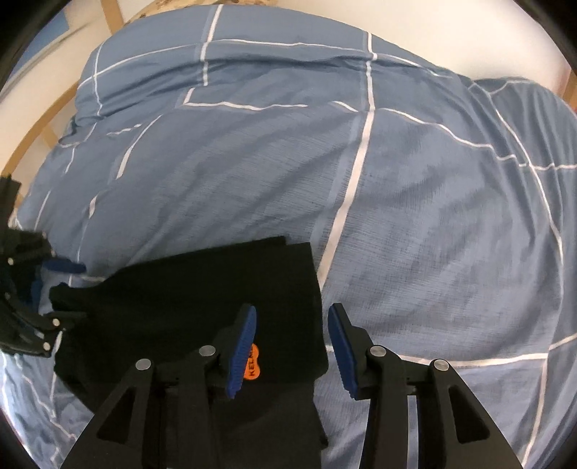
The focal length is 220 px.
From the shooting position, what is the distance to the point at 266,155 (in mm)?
202

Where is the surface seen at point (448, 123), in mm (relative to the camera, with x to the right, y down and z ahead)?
(236, -185, 230)

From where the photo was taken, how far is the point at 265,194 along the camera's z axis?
0.194 metres

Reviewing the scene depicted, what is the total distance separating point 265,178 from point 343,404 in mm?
205

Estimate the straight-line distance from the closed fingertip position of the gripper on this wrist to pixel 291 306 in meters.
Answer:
0.027

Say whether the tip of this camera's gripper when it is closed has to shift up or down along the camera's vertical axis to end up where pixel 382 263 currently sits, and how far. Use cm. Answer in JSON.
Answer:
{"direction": "up", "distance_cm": 2.4}

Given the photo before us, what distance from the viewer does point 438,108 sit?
251mm

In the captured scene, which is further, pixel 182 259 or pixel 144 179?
pixel 144 179

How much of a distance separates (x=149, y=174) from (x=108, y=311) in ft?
0.535

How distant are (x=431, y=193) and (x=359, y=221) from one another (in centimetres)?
8.7

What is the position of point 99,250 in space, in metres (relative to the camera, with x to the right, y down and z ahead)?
(-0.225, 0.004, 0.190)

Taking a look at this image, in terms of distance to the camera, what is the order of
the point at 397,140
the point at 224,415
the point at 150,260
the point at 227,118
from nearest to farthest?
the point at 224,415
the point at 150,260
the point at 397,140
the point at 227,118

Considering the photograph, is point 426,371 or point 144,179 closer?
point 426,371

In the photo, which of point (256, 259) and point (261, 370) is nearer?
point (261, 370)

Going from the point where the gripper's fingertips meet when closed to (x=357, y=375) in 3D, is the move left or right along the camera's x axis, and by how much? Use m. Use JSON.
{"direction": "right", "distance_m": 0.023}

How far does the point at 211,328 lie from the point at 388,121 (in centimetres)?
28.9

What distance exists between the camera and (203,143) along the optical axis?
22.2cm

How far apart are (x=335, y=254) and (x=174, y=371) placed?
140mm

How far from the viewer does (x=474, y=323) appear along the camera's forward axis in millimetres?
138

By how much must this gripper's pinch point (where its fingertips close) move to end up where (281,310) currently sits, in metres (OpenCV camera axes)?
(-0.008, 0.008, 0.025)

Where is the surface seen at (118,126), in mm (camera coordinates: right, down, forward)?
(-364, -255, 308)

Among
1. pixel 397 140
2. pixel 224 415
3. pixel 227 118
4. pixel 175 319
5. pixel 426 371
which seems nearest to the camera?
pixel 426 371

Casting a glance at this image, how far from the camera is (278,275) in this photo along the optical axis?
0.165m

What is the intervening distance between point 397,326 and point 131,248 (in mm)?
257

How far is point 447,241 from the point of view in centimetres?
16.6

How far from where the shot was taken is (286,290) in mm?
160

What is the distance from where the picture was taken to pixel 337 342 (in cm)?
9.5
